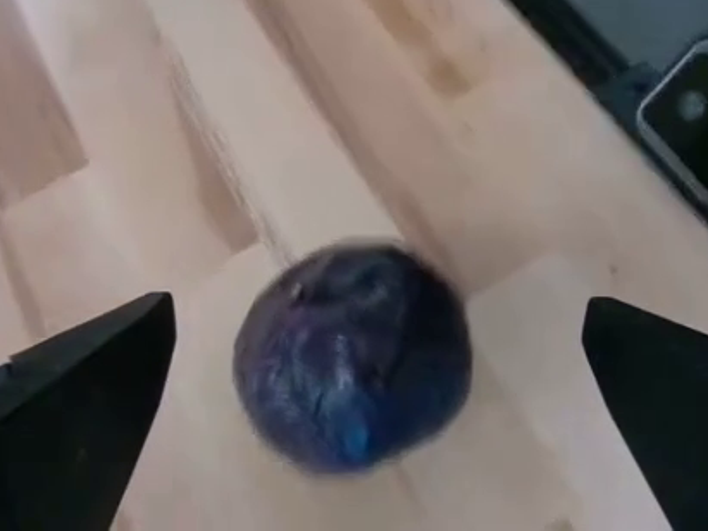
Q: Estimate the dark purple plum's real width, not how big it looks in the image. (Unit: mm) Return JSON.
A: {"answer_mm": 62}
